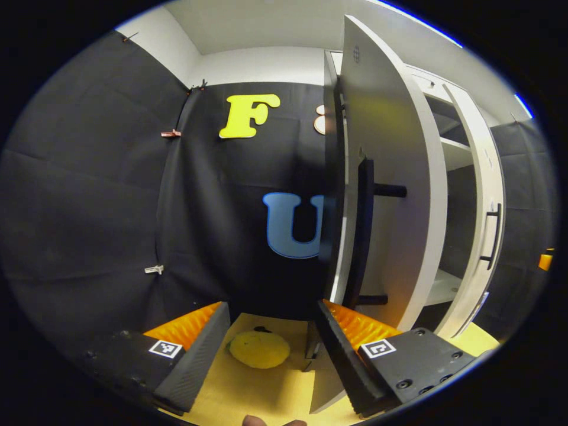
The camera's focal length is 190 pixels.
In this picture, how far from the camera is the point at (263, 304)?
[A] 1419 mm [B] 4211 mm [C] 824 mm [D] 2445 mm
C

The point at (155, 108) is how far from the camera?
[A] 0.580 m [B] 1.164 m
A

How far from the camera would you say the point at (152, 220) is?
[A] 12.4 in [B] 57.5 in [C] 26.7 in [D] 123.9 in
C

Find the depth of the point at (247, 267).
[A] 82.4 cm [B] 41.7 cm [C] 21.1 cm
A

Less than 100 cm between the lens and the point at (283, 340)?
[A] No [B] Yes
B

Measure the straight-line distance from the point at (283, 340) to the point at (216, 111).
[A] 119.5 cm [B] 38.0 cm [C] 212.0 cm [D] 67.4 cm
A

